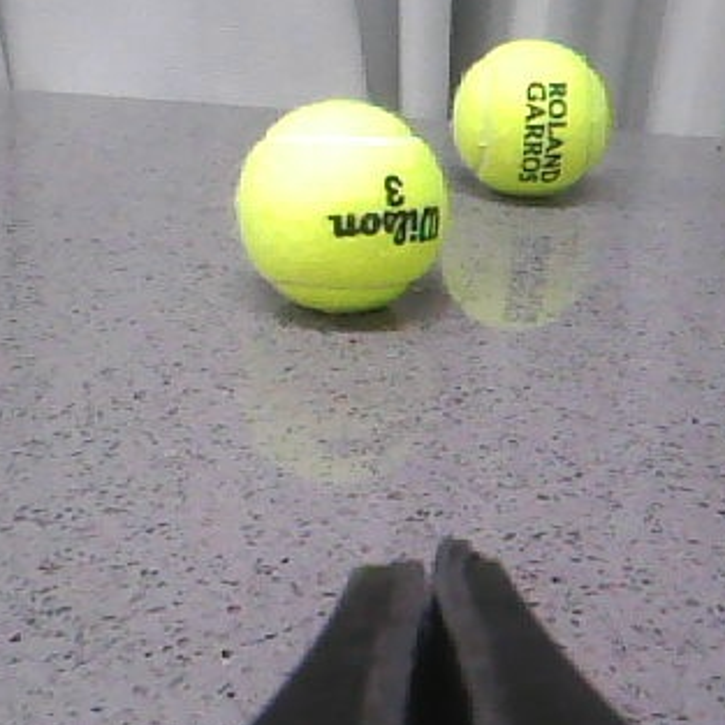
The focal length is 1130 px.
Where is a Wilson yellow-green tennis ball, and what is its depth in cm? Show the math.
Position in the image: (343, 198)
Opposite edges: (268, 279), (414, 133)
Size in the image = sqrt((414 - 268)**2 + (279 - 133)**2) = 206 px
Real size ~ 6.5 cm
Distance = focal length * real size / size in the image = 1130 * 6.5 / 206 = 35.7 cm
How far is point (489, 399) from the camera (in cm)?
33.1
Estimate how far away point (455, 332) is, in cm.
37.4
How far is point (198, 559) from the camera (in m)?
0.252
